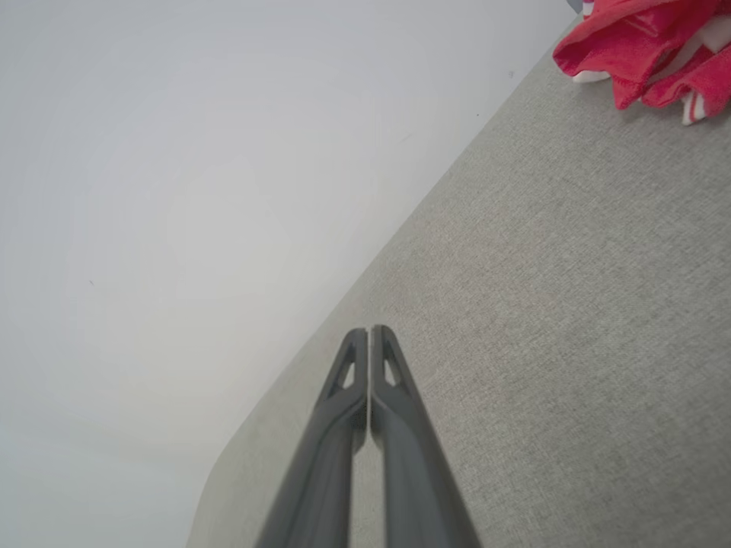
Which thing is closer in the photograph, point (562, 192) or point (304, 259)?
point (562, 192)

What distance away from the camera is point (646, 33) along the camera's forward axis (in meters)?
0.179

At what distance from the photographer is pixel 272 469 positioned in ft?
1.296

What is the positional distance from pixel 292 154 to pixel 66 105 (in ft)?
0.960

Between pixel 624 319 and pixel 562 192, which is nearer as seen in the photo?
pixel 624 319

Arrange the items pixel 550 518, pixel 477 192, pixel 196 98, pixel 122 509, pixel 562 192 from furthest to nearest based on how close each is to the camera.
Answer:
pixel 122 509
pixel 196 98
pixel 477 192
pixel 562 192
pixel 550 518

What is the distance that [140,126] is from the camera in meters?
0.493

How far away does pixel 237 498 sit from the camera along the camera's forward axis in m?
0.457

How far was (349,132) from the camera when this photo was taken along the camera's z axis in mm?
554

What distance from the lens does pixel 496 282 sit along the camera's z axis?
0.243 meters

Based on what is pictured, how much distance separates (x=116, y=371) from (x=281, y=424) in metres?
0.510

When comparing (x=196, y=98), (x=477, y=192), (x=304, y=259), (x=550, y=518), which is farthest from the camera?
(x=304, y=259)

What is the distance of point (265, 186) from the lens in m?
0.578

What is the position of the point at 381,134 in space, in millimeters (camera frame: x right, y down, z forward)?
(25, -211, 564)

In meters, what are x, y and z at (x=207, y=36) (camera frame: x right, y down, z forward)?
(-0.190, -0.288, 0.444)

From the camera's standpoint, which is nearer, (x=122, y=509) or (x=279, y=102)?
(x=279, y=102)

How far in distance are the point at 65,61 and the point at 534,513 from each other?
631 mm

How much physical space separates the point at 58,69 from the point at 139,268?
299 mm

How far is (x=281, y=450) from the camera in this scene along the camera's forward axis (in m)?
0.397

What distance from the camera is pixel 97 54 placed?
1.436ft

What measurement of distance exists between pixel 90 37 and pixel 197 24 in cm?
12.8

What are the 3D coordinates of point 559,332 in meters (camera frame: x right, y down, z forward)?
(0.097, 0.029, 0.190)

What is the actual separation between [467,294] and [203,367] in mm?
688
